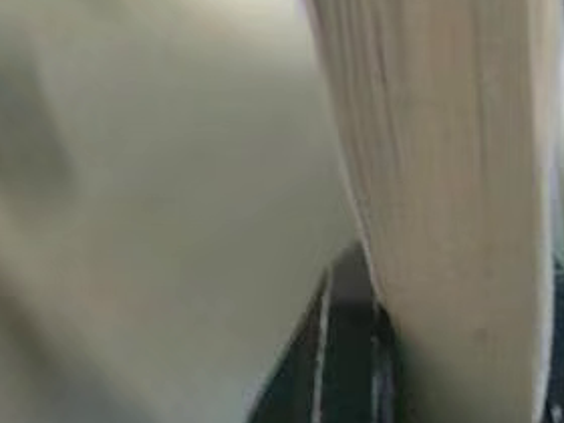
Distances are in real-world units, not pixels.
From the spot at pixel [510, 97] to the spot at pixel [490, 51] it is 0.004 m.
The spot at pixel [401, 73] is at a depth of 0.070 m.
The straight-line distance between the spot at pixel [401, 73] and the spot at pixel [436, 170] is 0.009 m.
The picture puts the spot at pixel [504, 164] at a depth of 0.069 m.
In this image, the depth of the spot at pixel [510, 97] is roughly 0.067 m.
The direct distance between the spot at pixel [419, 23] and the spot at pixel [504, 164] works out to 0.014 m.
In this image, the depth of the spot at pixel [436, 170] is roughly 0.072 m.
